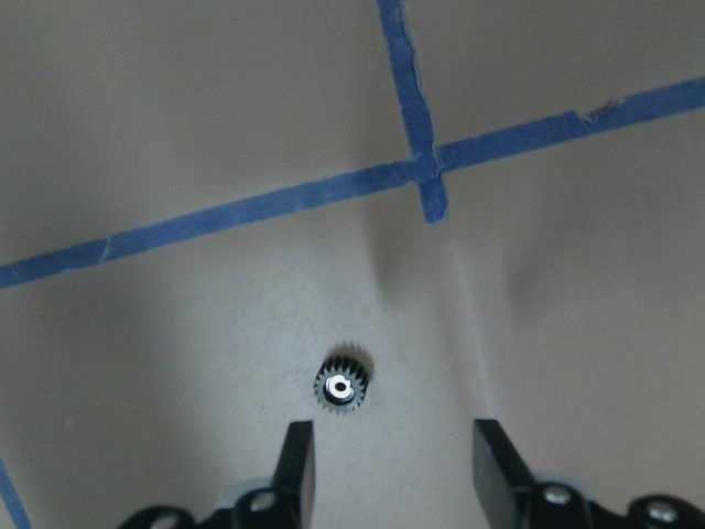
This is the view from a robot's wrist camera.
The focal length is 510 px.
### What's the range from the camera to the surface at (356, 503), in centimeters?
23.4 centimeters

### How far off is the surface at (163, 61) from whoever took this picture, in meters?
0.197 meters

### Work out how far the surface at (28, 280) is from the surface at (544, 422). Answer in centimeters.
23.3 centimeters

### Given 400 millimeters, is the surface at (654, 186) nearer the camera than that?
yes

